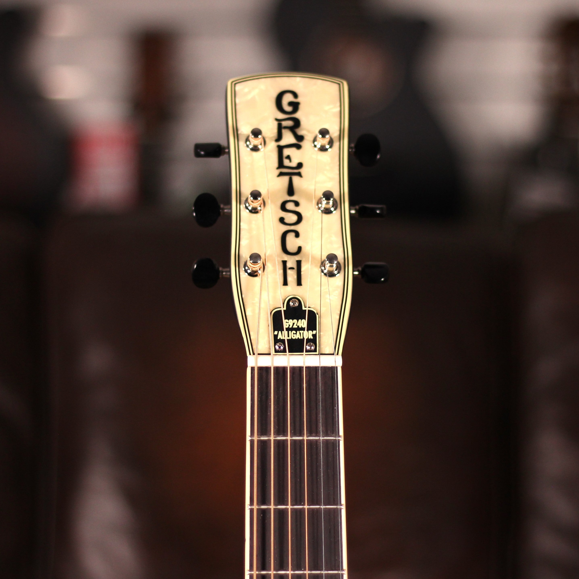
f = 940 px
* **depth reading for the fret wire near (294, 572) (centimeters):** 48.5
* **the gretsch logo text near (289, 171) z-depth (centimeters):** 50.6
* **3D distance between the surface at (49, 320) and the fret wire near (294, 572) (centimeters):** 25.6
